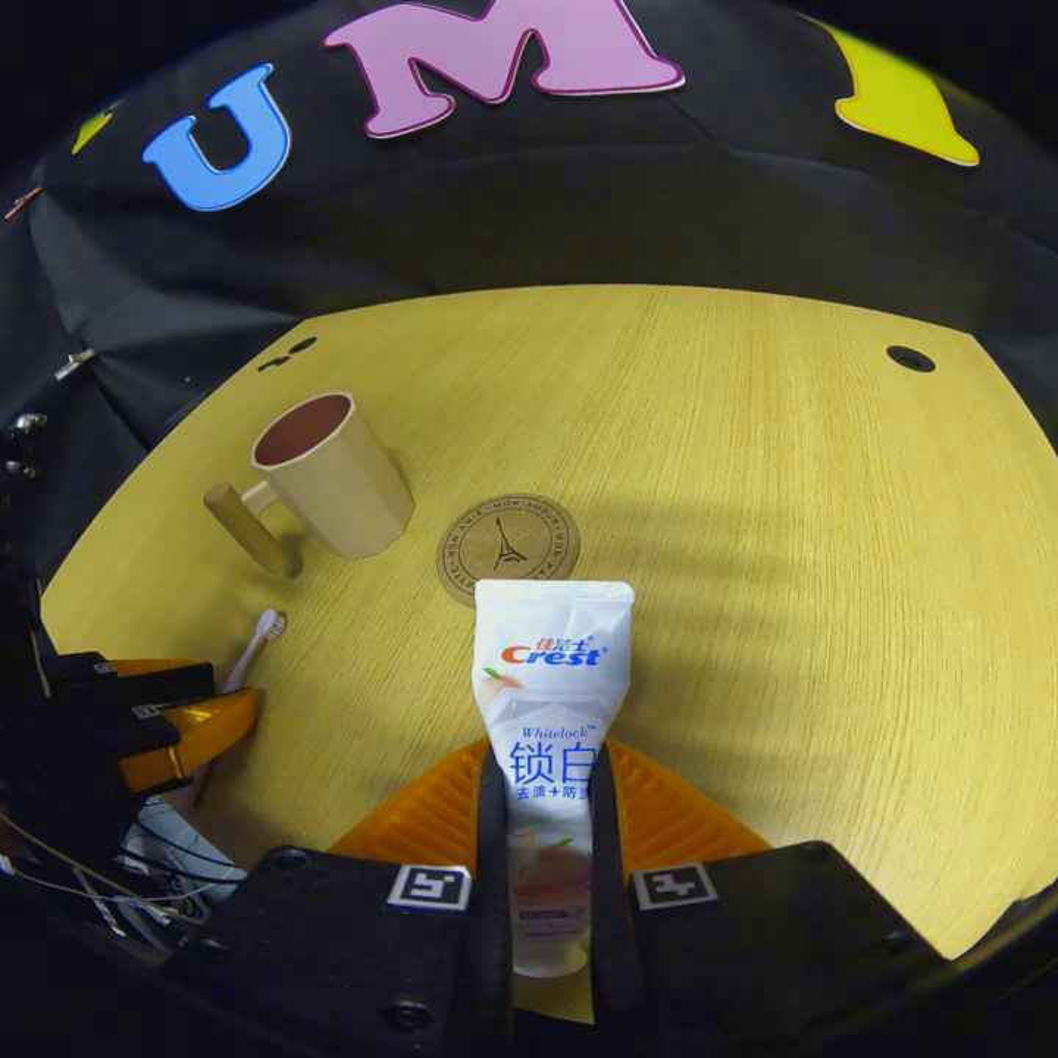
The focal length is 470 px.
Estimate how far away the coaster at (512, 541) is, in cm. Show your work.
Physical size ≈ 8.8 cm
Opposite edges: (438, 565), (574, 524)
Size in pixels = sqrt((574 - 438)^2 + (565 - 524)^2) = 142 px
Depth = focal length * physical size / size in pixels = 470 * 8.8 / 142 = 29.1 cm
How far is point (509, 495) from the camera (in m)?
0.31
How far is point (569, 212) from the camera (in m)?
0.44
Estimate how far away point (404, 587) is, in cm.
28.2
